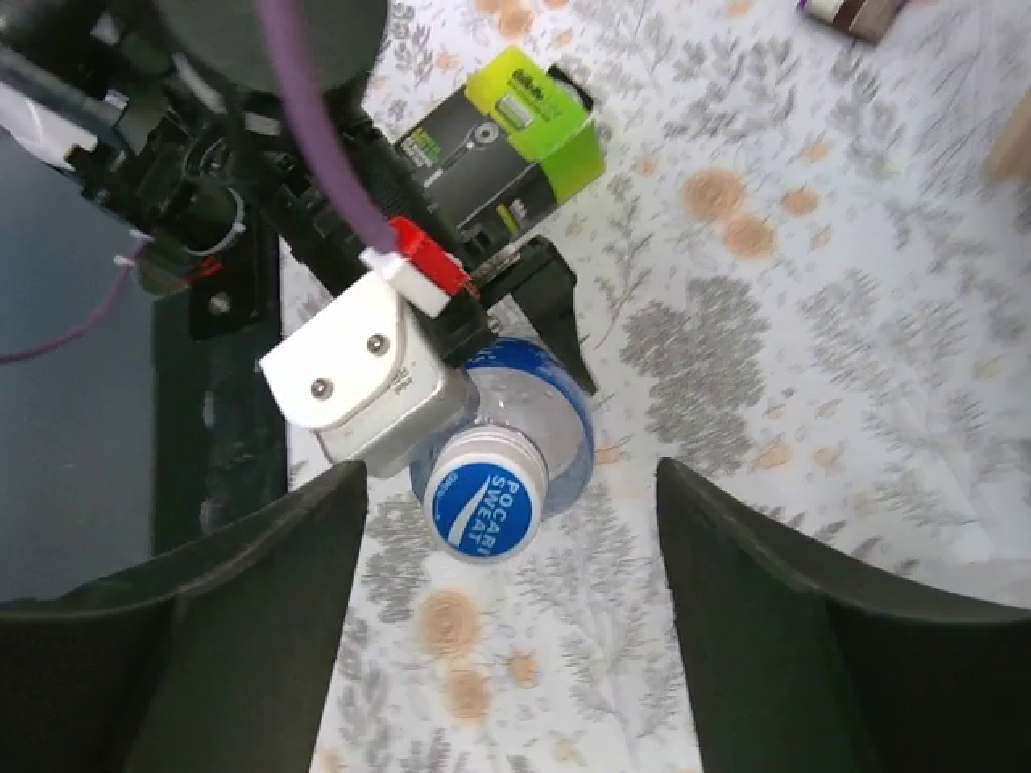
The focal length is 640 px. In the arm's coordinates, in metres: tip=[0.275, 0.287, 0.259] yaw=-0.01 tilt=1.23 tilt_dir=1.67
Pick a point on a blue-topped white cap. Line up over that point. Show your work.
Blue-topped white cap: pixel (488, 482)
Spot straight below the gripper: (513, 476)
Error right in the picture ≈ -0.006 m
Error up in the picture ≈ -0.001 m
Picture right, in the arm's axes = (cos(yaw), sin(yaw)) = (cos(-0.01), sin(-0.01)) = (1.000, -0.010)
Picture up, in the arm's axes = (-sin(yaw), cos(yaw)) = (0.010, 1.000)
Move = error right × picture right + error up × picture up = -0.006 × (1.000, -0.010) + (-0.001) × (0.010, 1.000) = (-0.006, -0.001) m
Target = tip + move = (0.275, 0.287) + (-0.006, -0.001) = (0.269, 0.286) m
Length of the move = √((-0.006)² + (-0.001)²) = 0.006 m
Lined up before moving (within 0.02 m)? 0.006 < 0.02, so yes
